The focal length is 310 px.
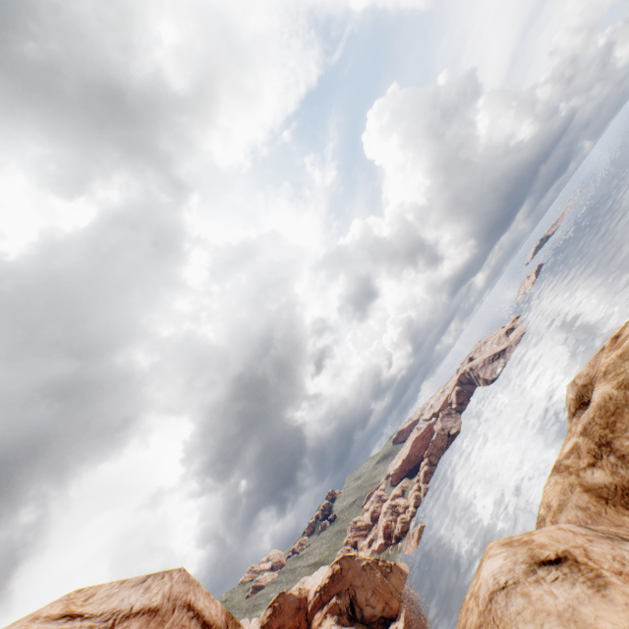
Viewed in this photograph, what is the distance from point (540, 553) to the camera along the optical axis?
271 centimetres

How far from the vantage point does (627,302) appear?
71.9 metres

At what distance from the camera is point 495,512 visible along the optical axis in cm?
6944

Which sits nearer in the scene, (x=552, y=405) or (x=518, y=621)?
(x=518, y=621)

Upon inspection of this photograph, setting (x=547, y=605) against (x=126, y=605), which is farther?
(x=126, y=605)

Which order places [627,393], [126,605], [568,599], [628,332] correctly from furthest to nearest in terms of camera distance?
[628,332] > [627,393] > [126,605] > [568,599]

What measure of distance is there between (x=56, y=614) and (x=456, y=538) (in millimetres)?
101305

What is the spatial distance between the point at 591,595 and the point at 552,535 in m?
0.77

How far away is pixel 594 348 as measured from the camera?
7319cm

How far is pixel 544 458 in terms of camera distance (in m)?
64.3

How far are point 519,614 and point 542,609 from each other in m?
0.18

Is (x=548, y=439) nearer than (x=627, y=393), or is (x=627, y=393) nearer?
(x=627, y=393)

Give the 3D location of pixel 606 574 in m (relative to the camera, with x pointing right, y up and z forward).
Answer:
(2.08, -1.85, 2.23)

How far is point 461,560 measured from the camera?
70500mm

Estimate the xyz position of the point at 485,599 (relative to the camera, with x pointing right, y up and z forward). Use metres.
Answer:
(1.44, -2.40, 2.65)

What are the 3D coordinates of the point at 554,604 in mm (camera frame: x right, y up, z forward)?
(1677, -2027, 2195)

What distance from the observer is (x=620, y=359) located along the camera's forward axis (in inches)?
168

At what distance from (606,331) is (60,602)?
323 feet

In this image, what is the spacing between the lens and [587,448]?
404 centimetres

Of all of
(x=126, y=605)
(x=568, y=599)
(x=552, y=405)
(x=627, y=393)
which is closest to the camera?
(x=568, y=599)

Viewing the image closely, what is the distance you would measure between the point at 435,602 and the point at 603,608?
9527cm

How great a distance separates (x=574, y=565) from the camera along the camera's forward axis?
7.91ft

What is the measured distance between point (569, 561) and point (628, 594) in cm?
45
